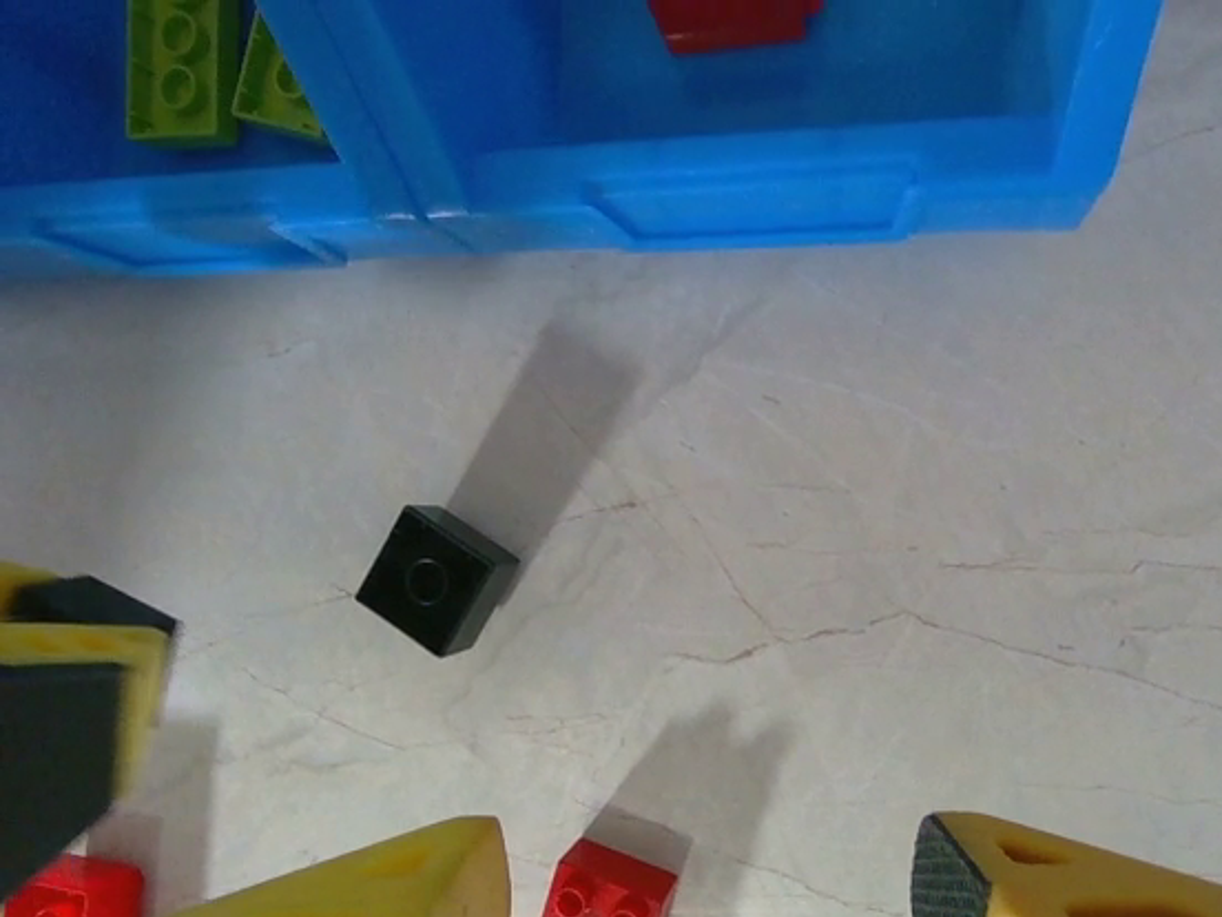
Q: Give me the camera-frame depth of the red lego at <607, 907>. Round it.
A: Somewhere near 24 centimetres.
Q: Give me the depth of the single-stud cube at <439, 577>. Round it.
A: Somewhere near 24 centimetres.
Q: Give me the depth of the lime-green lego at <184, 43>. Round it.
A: Somewhere near 27 centimetres.
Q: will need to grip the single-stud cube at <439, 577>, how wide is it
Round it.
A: roughly 4 centimetres
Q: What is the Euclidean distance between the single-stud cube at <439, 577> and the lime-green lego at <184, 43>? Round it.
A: That's roughly 19 centimetres.
